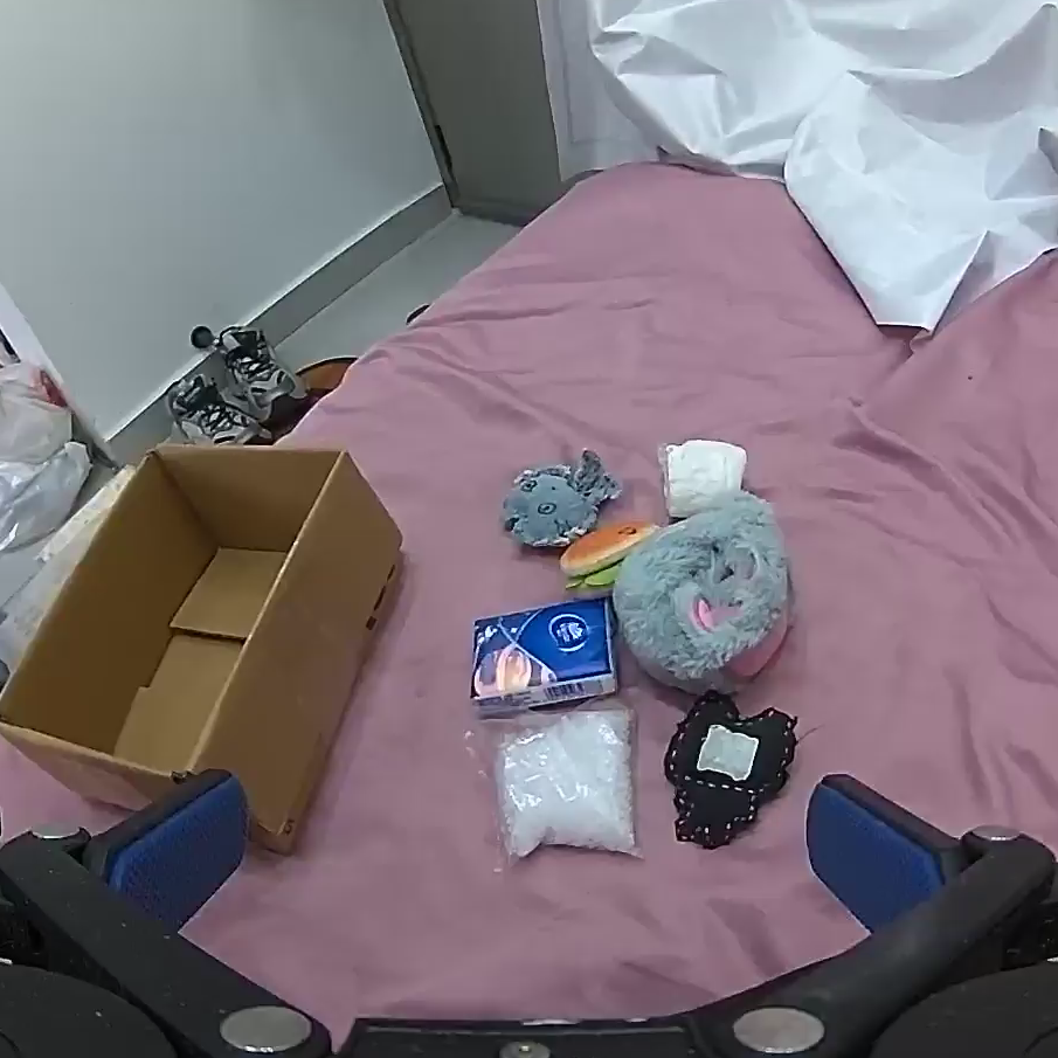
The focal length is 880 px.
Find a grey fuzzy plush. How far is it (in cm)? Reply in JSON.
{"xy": [706, 594], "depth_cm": 38.3}
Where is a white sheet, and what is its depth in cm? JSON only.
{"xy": [864, 56], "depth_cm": 68.3}
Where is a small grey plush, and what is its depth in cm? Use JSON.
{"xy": [560, 500], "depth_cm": 49.3}
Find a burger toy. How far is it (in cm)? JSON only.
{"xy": [607, 553], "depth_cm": 42.9}
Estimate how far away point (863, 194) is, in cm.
62.2
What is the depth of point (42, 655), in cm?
42.8
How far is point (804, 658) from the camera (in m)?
0.40
